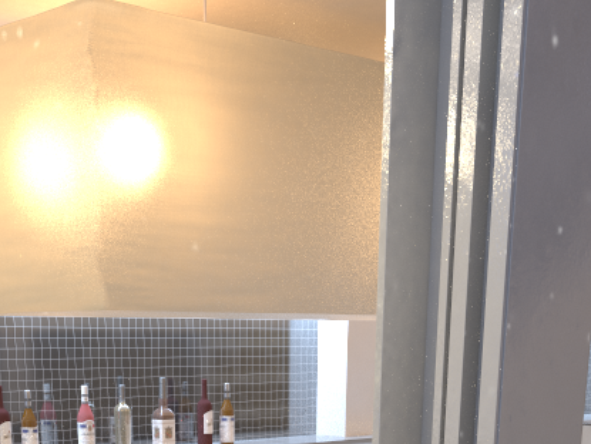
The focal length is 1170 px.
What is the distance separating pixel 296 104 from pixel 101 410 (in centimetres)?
134

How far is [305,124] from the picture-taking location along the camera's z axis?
2.25 meters

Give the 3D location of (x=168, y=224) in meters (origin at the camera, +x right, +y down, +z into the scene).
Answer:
(-0.20, 0.00, 2.02)

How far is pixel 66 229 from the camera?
77.6 inches

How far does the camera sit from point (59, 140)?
2000mm

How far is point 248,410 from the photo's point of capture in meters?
3.67

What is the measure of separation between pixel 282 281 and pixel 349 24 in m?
0.48

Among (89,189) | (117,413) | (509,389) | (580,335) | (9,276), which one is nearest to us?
(509,389)

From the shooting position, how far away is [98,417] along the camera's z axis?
328 centimetres

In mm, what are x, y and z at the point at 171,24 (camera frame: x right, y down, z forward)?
(-189, -269, 2054)

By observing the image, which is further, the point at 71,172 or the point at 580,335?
the point at 71,172

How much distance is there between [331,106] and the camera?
7.53 feet

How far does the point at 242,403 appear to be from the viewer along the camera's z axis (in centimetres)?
365

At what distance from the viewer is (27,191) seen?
6.75 ft

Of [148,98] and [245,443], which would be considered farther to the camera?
[245,443]

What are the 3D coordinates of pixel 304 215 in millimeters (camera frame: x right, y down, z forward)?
(15, -8, 2236)

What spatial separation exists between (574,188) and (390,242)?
178 millimetres

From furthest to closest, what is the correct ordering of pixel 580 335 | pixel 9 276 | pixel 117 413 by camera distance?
1. pixel 117 413
2. pixel 9 276
3. pixel 580 335

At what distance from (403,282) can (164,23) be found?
2.87ft

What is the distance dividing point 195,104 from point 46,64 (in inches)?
9.2

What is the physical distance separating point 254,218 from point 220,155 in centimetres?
11

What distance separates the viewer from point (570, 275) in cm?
124

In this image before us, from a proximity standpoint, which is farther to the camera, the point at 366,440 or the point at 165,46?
the point at 366,440
